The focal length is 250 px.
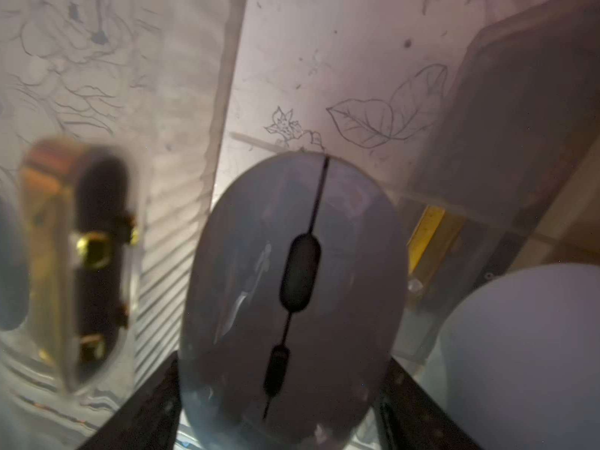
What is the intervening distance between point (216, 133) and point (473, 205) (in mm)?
171

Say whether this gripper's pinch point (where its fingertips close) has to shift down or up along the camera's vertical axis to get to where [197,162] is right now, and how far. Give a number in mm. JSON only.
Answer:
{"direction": "up", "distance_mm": 86}

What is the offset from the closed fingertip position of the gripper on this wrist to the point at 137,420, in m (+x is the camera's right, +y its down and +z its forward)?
(-0.033, -0.003, -0.034)

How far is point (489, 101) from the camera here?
6.06 inches

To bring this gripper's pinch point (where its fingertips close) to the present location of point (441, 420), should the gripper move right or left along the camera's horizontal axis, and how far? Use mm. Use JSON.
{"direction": "right", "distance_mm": 43}

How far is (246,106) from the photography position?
0.478ft

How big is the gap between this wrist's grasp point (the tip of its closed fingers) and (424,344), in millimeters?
168

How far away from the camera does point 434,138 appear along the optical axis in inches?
6.28

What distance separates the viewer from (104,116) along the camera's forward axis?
0.466 feet

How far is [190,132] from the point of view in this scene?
149 millimetres

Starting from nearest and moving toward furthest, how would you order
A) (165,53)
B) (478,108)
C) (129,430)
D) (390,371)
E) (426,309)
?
(129,430), (390,371), (165,53), (478,108), (426,309)

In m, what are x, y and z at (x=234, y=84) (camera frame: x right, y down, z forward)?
(-0.038, -0.075, 0.141)

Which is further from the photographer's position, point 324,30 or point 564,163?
point 564,163

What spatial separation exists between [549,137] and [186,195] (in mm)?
226

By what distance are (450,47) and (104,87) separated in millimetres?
195

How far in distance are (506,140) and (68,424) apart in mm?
433

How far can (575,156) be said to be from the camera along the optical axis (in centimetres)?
16.9

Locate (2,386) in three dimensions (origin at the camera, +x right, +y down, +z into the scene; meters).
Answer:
(-0.283, 0.144, 0.217)

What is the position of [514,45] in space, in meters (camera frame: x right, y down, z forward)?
(0.114, -0.089, 0.145)

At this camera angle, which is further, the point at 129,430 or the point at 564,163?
the point at 564,163

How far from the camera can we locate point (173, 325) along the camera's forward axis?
200mm

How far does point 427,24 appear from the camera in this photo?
0.453ft

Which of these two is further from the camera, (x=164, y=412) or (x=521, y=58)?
(x=521, y=58)

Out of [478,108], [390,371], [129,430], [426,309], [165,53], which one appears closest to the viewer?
[129,430]

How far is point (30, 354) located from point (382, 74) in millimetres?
345

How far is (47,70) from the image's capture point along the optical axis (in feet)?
0.432

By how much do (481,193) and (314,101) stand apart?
0.396ft
